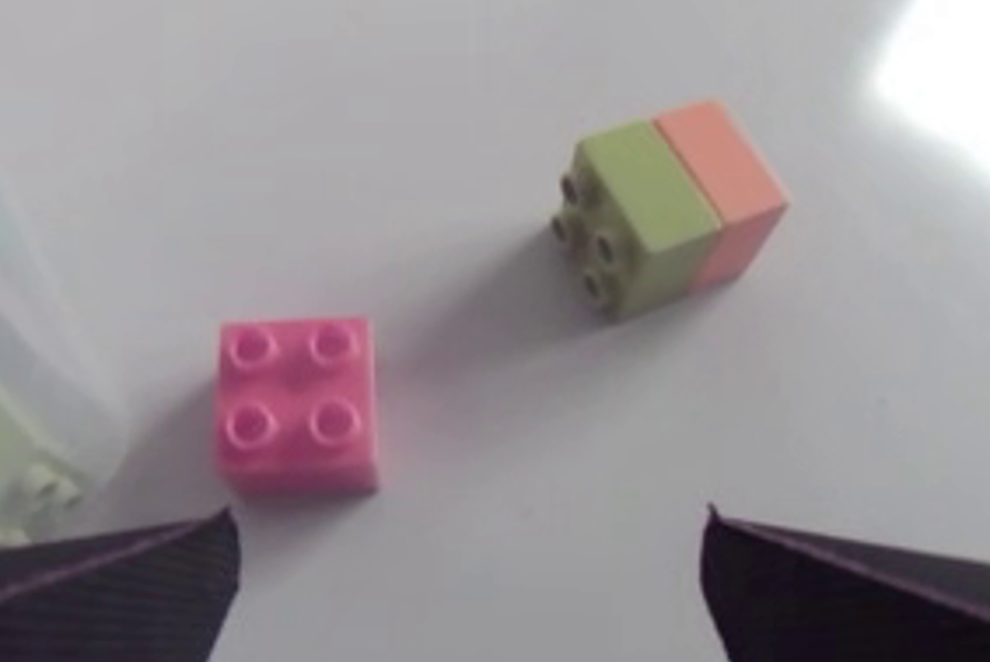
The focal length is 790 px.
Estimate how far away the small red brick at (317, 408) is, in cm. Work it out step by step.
Real size: about 3.1 cm
Edges: (215, 408), (376, 408)
Apparent size = 376 - 215 = 161 px
Depth = focal length * real size / apparent size = 790 * 3.1 / 161 = 15.2 cm
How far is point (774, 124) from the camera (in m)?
0.213
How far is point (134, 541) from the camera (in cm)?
8.0
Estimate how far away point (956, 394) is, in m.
0.178
